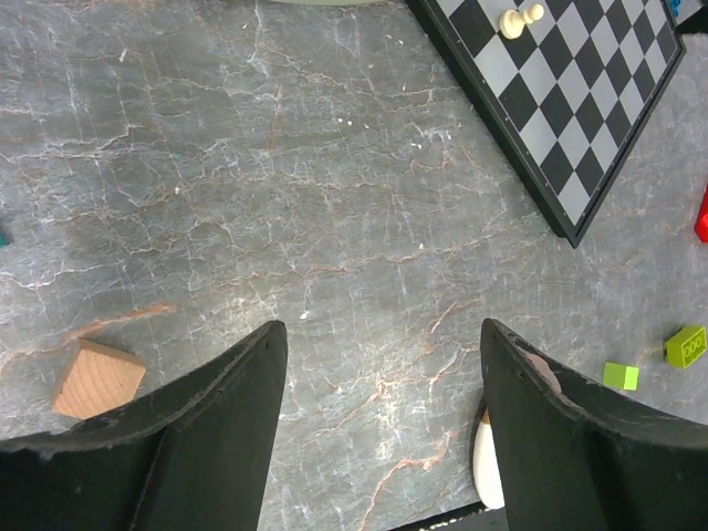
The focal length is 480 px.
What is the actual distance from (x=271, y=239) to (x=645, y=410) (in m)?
0.248

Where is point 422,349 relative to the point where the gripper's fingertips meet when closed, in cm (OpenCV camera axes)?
(4.3, 4.5, 21.3)

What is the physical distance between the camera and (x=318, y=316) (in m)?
0.316

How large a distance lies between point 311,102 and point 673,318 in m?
0.530

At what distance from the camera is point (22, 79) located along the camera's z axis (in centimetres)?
23.3

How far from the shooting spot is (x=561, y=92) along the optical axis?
0.406 metres

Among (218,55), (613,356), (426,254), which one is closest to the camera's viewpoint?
(218,55)

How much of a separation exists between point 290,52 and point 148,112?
95mm

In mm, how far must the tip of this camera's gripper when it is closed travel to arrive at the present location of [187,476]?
82

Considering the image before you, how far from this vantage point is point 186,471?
75 millimetres

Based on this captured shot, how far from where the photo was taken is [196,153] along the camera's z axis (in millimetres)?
274

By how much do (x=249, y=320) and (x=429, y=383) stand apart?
0.154m

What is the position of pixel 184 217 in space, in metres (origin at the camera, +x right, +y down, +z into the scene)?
(-0.094, -0.027, 0.272)

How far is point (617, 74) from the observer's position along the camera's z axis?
0.452 meters

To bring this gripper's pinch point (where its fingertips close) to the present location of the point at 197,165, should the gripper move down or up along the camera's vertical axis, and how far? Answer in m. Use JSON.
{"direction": "up", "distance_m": 0.075}

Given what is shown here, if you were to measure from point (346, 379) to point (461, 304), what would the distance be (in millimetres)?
116

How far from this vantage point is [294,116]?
303mm

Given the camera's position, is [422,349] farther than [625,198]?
No

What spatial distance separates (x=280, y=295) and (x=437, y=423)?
16.8 centimetres

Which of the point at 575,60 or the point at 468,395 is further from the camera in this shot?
the point at 575,60

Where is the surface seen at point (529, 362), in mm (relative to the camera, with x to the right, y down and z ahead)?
(37, 21, 99)

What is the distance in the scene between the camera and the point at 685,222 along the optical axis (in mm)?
579

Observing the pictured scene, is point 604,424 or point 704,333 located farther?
point 704,333

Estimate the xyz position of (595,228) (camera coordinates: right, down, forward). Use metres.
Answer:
(0.250, -0.038, 0.475)

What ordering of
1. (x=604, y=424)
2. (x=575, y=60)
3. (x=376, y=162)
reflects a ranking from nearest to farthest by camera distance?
1. (x=604, y=424)
2. (x=376, y=162)
3. (x=575, y=60)

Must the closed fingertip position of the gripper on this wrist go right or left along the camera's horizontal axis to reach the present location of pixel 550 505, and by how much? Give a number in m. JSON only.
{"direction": "right", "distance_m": 0.026}

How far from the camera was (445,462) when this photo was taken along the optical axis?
37.8cm
